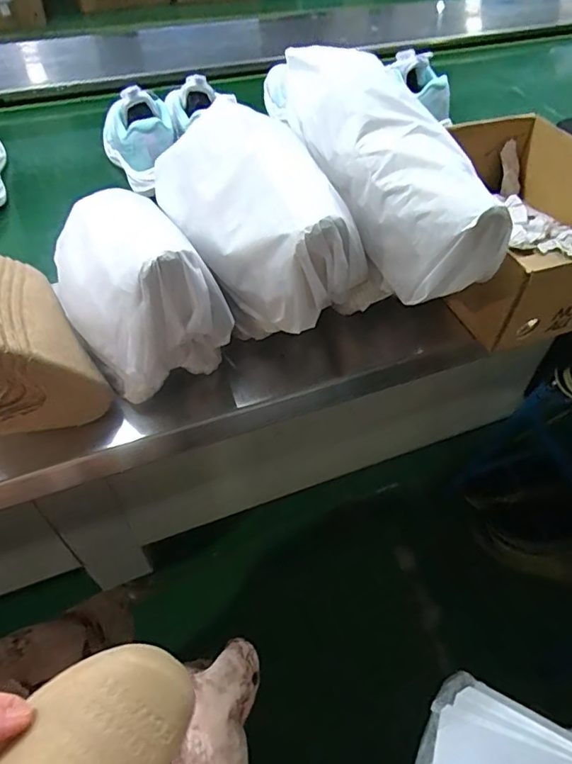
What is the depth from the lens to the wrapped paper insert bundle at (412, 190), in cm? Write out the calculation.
Edges: (313, 45), (471, 285)
True size parallel to the image plane ~ 23.0 cm
Apparent size = sqrt((471 - 313)**2 + (285 - 45)**2) = 287 px
Focal length ~ 510 px
Depth = focal length * true size / apparent size = 510 * 23.0 / 287 = 40.9 cm
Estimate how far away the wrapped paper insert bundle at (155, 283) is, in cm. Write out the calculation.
Edges: (94, 192), (209, 374)
True size parallel to the image plane ~ 18.2 cm
Apparent size = sqrt((209 - 94)**2 + (374 - 192)**2) = 215 px
Depth = focal length * true size / apparent size = 510 * 18.2 / 215 = 43.2 cm
